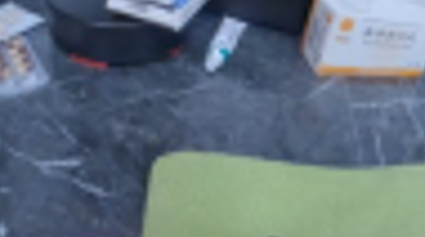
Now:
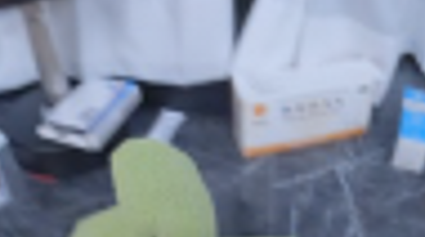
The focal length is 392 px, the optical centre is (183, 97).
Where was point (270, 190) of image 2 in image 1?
[349, 109]
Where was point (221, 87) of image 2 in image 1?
out of view
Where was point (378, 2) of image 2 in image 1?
out of view
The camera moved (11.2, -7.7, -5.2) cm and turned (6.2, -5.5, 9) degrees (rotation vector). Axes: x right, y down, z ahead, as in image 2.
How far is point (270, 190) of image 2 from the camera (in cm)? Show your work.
Same point in image 1: (349, 109)
Lens distortion: too large to triangulate
Depth by eye ≈ 40.6 cm
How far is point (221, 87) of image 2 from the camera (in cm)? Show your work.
Same point in image 1: out of view, so can't triangulate
Depth by eye ≈ 48.6 cm
